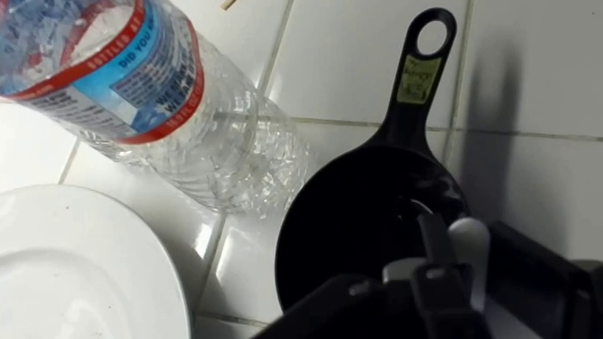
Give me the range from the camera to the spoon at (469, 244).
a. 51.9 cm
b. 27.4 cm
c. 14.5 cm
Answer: c
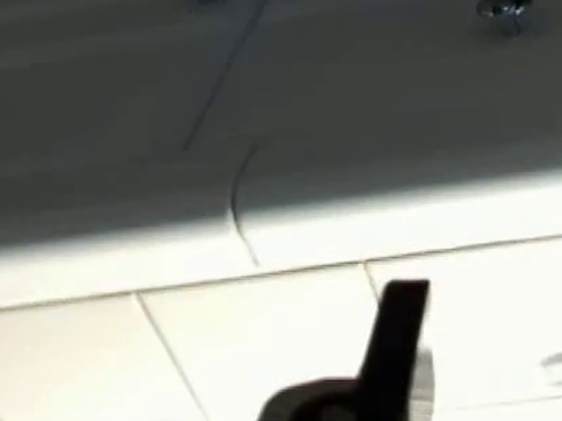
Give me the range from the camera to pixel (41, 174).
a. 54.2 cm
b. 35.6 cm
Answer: a
